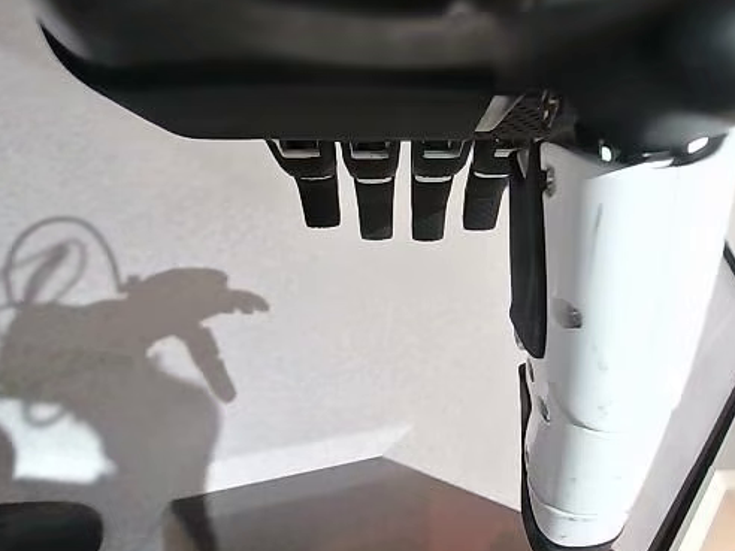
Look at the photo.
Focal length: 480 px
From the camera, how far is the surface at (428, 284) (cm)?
84.8cm from the camera.
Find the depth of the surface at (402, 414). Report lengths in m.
The depth is 0.760m.
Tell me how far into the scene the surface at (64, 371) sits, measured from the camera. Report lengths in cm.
56.9cm or so.
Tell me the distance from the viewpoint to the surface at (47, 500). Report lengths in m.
Roughly 0.531m.
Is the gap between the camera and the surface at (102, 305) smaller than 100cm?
Yes.
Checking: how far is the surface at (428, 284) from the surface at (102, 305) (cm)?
Close to 48.5cm.
